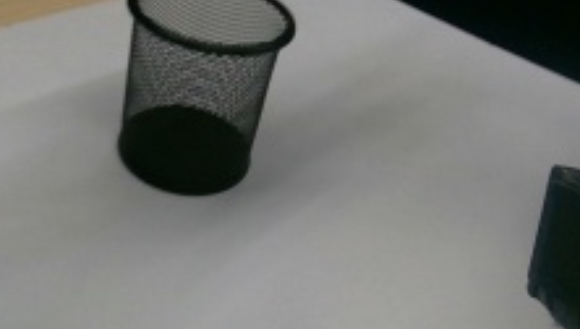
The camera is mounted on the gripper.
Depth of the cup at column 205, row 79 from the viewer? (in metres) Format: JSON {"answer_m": 0.28}
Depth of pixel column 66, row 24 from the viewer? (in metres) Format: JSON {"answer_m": 0.44}
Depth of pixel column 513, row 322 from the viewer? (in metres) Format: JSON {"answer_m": 0.32}
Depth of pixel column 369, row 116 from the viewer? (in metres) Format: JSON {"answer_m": 0.45}
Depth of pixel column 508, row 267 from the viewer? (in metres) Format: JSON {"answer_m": 0.36}
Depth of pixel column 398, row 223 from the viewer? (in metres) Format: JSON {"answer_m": 0.36}
